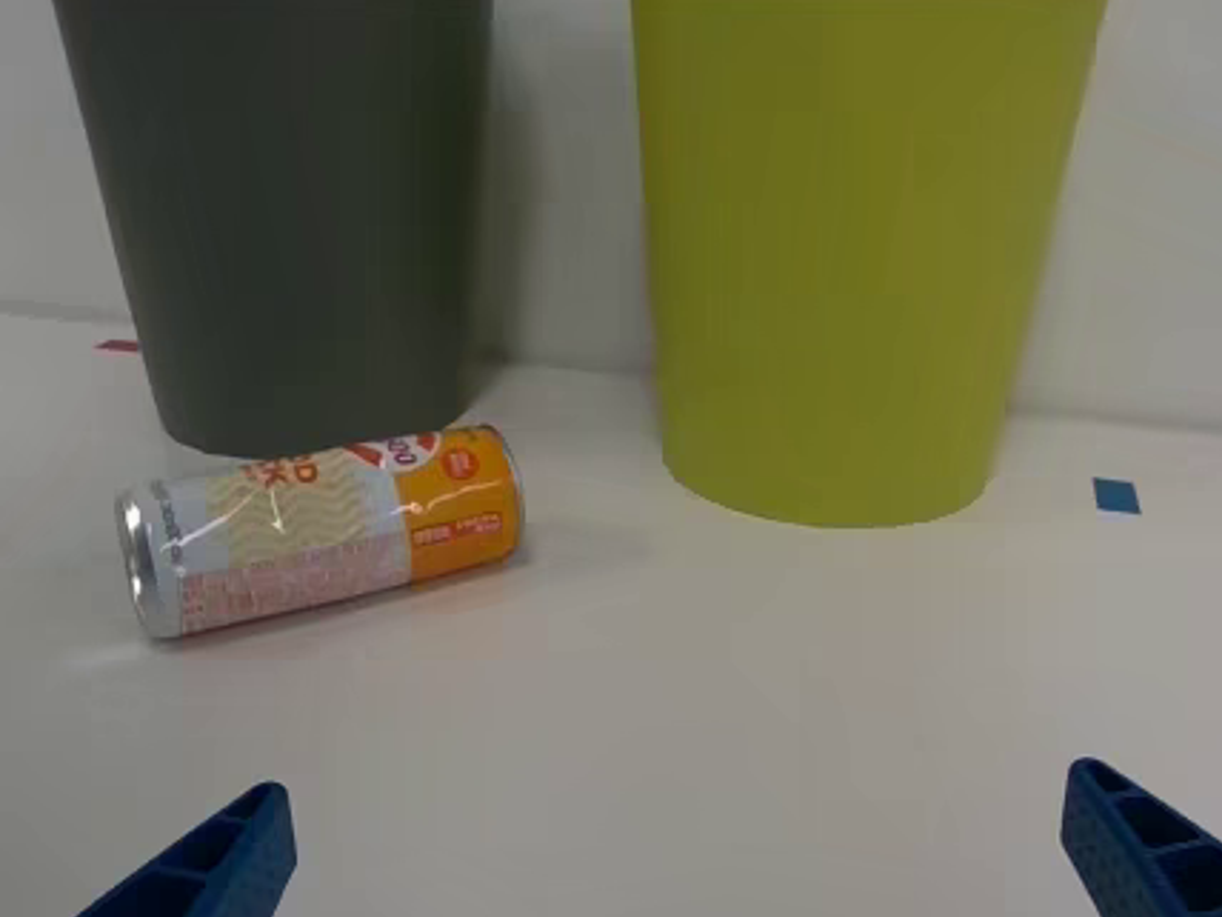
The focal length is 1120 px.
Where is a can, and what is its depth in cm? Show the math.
Pixel: (269, 538)
Opposite edges: (125, 567), (519, 483)
Apparent span = sqrt((519 - 125)**2 + (567 - 483)**2) = 403 px
Physical span ~ 13.5 cm
Distance from the camera = focal length * physical span / apparent span = 1120 * 13.5 / 403 = 37.5 cm
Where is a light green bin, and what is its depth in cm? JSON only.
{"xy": [849, 207], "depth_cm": 41.6}
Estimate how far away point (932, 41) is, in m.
0.39
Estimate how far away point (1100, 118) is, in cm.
56.0
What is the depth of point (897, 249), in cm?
42.3
